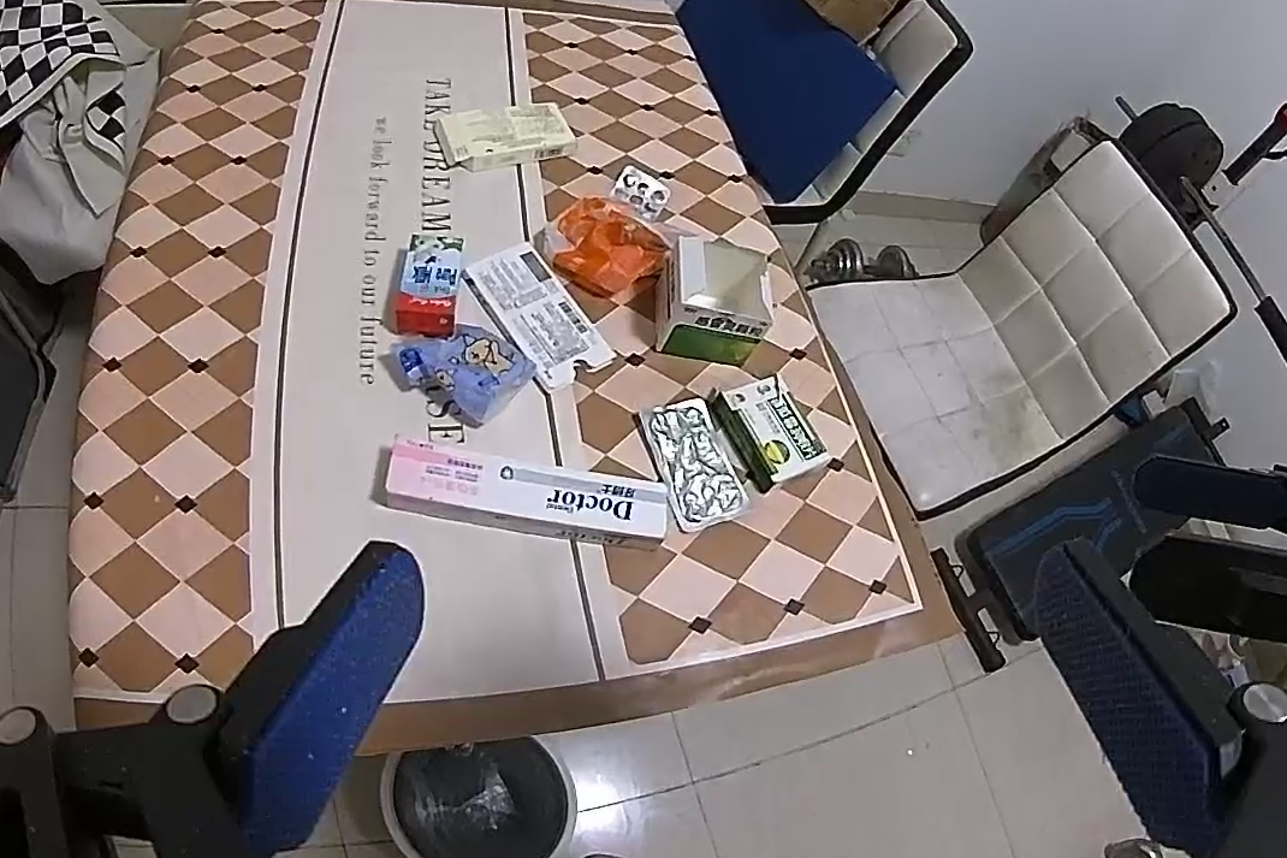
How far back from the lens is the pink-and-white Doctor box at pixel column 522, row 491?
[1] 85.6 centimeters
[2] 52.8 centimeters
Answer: 2
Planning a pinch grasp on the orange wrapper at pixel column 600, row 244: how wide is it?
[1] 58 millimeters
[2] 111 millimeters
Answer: 2
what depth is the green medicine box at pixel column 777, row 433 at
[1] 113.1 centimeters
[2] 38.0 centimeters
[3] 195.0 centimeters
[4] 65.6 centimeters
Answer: 4
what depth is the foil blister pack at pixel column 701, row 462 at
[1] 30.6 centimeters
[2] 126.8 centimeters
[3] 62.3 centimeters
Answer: 3
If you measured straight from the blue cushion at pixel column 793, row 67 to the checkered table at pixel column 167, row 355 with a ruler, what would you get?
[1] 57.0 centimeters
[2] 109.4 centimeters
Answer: 2
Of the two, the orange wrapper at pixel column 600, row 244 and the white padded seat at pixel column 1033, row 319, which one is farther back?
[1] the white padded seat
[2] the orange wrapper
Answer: 1
